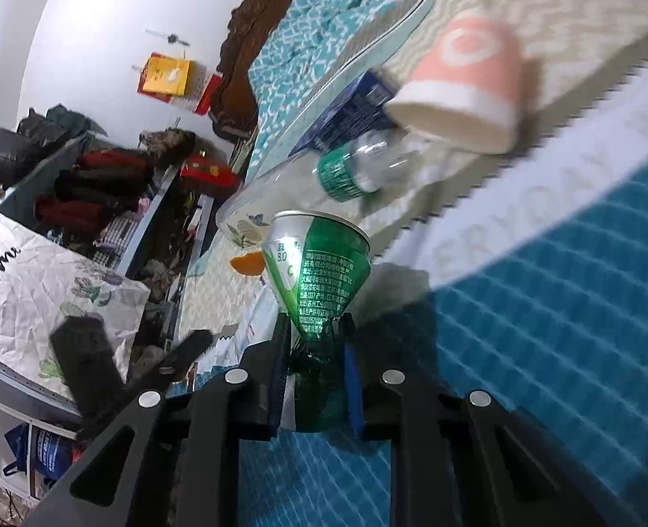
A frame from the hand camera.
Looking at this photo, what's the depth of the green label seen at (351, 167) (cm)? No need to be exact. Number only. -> 17
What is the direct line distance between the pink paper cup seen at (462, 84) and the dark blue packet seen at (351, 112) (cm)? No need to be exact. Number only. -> 10
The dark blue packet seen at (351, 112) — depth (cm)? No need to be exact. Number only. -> 18
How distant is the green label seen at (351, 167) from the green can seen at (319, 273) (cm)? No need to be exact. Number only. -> 9
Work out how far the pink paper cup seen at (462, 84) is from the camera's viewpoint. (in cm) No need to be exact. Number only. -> 10
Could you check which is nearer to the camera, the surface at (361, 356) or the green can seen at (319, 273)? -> surface at (361, 356)
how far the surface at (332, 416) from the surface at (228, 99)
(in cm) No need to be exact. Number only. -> 239
